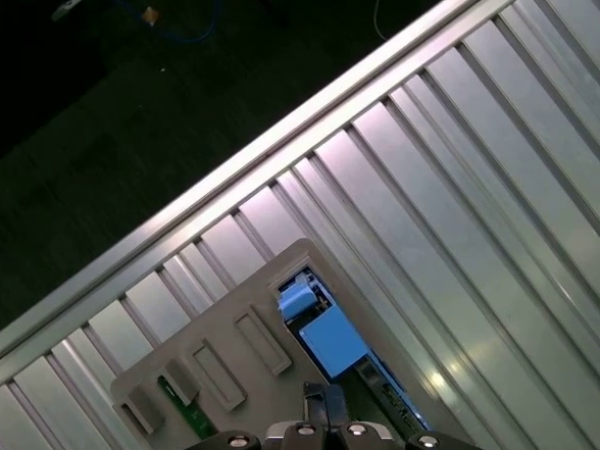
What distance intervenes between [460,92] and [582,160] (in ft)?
0.388

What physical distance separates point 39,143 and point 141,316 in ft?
3.422

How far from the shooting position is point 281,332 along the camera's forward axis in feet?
1.062

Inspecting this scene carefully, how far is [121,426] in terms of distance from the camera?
0.329 metres

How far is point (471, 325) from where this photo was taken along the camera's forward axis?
0.337m

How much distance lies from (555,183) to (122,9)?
122.6cm

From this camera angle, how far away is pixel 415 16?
1153 millimetres

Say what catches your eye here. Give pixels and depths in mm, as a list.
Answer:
- holder [215, 359]: 319 mm
- disk [334, 342]: 181 mm

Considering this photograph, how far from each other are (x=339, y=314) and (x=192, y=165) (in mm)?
1019

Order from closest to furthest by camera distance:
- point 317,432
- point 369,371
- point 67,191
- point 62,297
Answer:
point 317,432 < point 369,371 < point 62,297 < point 67,191

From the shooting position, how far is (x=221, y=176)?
33.8 cm

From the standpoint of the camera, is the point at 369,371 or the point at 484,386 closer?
the point at 369,371

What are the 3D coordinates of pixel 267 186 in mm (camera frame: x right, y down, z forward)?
(-27, -33, 342)

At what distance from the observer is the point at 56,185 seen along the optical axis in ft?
3.690

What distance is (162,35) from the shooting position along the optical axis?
3.756 ft

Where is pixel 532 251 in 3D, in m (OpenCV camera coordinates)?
(0.196, 0.022, 0.340)

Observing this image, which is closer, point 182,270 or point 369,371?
point 369,371

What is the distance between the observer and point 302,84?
3.738 ft
